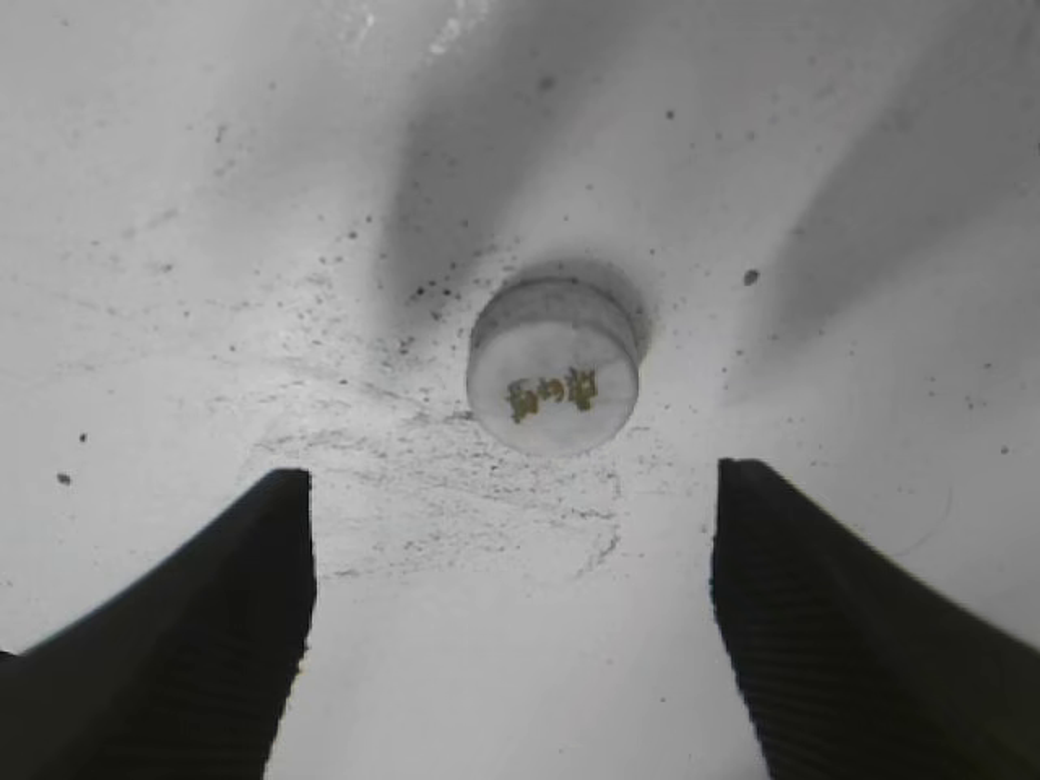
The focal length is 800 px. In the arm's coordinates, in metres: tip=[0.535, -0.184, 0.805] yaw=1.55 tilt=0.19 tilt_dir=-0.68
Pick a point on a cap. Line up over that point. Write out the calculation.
Cap: at (553, 364)
Going straight down, the gripper lands at: (527, 448)
Gap right in the image ≈ 0.004 m
Gap up in the image ≈ 0.017 m
Image right, in the arm's axes = (cos(yaw), sin(yaw)) = (cos(1.55), sin(1.55)) = (0.021, 1.000)
Image up, in the arm's axes = (-sin(yaw), cos(yaw)) = (-1.000, 0.021)
Move = gap right * image right + gap up * image up = 0.004 * (0.021, 1.000) + 0.017 * (-1.000, 0.021) = (-0.017, 0.004) m
Target = tip + move = (0.535, -0.184) + (-0.017, 0.004) = (0.518, -0.180) m
Length of the move = sqrt((-0.017)^2 + 0.004^2) = 0.017 m
Lined up already (within 0.02 m)? 0.017 < 0.02, so yes
